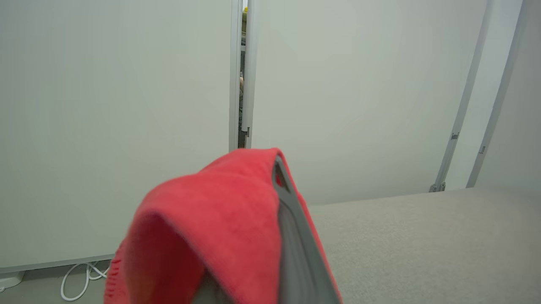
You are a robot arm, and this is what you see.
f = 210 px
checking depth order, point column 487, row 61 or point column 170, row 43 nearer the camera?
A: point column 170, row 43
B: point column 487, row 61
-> A
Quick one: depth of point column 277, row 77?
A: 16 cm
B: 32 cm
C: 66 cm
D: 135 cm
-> C
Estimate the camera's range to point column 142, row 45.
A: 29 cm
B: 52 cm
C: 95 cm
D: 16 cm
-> B
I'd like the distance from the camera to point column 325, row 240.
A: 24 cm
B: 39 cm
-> B
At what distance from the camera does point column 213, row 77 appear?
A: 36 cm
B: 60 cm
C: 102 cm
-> B
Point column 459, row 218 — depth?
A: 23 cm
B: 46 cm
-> B
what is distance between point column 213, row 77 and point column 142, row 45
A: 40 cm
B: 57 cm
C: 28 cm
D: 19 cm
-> D
